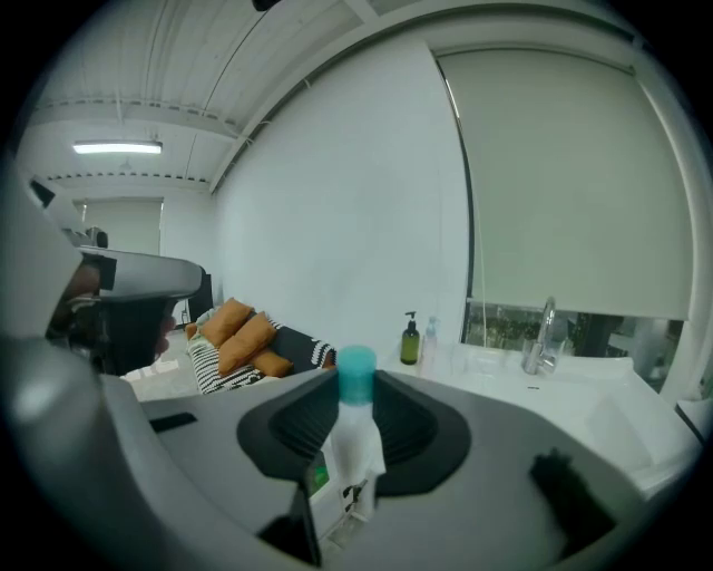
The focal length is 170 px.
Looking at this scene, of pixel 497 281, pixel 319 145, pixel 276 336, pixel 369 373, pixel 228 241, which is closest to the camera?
pixel 369 373

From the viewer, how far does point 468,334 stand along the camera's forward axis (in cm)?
68.5

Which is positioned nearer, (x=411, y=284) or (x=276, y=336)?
(x=411, y=284)

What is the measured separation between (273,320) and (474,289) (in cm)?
139.9

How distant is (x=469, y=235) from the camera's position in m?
0.510

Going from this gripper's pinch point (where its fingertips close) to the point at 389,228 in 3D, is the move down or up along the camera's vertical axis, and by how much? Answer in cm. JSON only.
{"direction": "up", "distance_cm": 29.2}

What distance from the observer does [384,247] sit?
685 millimetres

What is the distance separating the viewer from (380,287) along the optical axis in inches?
28.11

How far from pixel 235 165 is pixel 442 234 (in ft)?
9.622

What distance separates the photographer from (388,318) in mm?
707

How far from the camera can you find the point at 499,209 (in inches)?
21.54

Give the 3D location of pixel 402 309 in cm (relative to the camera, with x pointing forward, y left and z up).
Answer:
(66.7, -17.2, -9.6)

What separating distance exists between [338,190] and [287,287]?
28.01 inches

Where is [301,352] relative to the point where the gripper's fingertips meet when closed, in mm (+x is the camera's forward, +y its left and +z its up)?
(852, 355, -358)

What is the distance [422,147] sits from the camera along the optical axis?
1.780ft

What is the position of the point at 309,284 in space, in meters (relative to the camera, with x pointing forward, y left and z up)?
(0.978, 0.306, 0.006)

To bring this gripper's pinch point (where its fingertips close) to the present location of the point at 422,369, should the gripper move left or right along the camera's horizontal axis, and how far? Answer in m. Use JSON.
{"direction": "right", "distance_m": 0.190}

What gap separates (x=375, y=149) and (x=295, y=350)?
1.200m

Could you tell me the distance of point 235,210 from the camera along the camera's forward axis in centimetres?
172.2

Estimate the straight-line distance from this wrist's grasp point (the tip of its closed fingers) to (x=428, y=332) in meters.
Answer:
0.398

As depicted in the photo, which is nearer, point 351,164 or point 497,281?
point 497,281

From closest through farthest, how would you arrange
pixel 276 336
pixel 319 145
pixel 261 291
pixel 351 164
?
pixel 351 164
pixel 319 145
pixel 276 336
pixel 261 291

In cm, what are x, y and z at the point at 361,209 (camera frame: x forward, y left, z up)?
(73.0, -0.5, 35.4)

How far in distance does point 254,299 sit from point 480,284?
177.9 cm

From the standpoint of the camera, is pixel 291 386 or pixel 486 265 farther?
pixel 486 265

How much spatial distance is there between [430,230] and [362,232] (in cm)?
29.9

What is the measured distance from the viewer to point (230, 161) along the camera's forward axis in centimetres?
165.6
